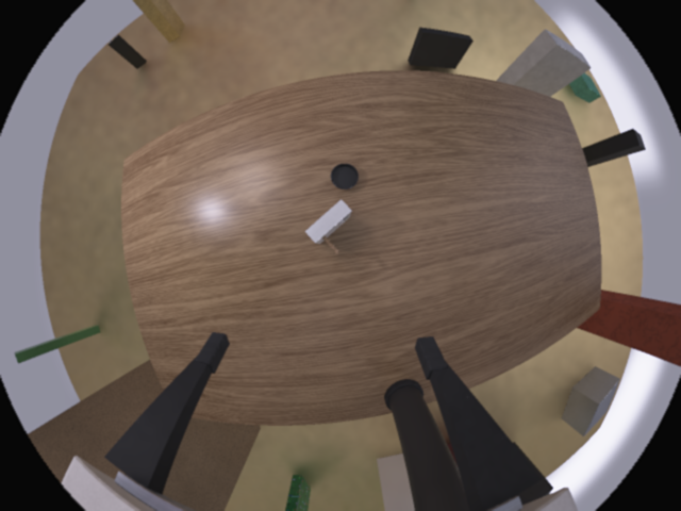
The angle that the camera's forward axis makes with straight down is 2°.
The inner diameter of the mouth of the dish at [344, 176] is 5.1 cm.
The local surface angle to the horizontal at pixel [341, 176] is 1°.
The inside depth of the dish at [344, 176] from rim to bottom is 1.0 cm.
